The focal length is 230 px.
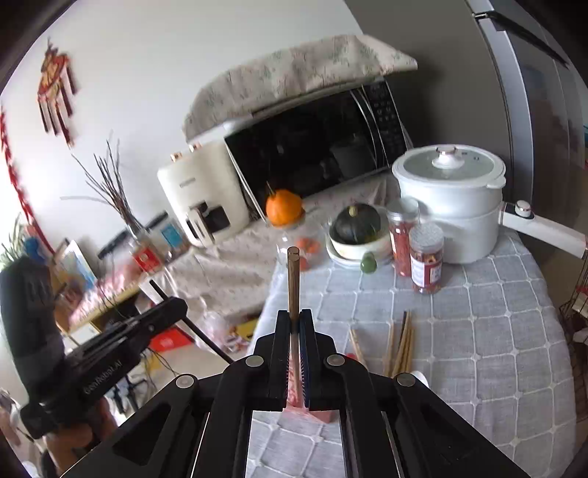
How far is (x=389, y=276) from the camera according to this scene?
1.394 feet

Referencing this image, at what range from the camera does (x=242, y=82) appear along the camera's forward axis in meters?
0.380

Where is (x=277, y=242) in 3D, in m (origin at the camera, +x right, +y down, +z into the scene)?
(-0.056, -0.047, 0.679)

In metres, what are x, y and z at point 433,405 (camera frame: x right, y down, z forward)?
(0.045, 0.048, 0.053)

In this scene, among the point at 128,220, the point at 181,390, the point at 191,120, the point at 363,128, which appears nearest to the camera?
the point at 181,390

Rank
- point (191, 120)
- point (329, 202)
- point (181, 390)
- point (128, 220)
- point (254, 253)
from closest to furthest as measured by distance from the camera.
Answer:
point (181, 390) < point (191, 120) < point (329, 202) < point (254, 253) < point (128, 220)

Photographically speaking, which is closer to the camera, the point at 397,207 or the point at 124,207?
the point at 397,207

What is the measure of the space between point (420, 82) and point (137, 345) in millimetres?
863

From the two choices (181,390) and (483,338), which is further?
(483,338)

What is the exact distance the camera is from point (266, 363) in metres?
0.079

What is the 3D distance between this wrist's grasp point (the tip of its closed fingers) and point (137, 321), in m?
0.134

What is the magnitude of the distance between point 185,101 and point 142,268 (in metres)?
0.640

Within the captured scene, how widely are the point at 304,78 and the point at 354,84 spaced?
0.411ft

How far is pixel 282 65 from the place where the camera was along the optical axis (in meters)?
0.367

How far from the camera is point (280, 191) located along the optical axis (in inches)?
18.25

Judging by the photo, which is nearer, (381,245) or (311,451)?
(311,451)

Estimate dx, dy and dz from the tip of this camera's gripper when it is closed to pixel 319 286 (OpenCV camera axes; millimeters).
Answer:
(50, 24, 355)

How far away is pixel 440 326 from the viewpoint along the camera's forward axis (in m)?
0.298

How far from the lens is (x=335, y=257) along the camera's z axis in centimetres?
47.6

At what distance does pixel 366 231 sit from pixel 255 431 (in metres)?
0.418

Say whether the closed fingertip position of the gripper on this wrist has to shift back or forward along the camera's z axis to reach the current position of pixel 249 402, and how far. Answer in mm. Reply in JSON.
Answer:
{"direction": "back", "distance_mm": 64}

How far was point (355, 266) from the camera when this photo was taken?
454 mm

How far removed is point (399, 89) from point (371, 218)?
60.1cm

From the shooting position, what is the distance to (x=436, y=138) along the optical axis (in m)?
0.566

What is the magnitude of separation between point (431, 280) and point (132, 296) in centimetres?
112.1

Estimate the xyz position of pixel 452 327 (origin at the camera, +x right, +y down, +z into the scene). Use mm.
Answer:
(249, 110, 284)

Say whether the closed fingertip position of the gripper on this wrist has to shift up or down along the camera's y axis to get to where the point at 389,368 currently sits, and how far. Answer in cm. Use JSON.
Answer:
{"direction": "down", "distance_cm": 12.6}
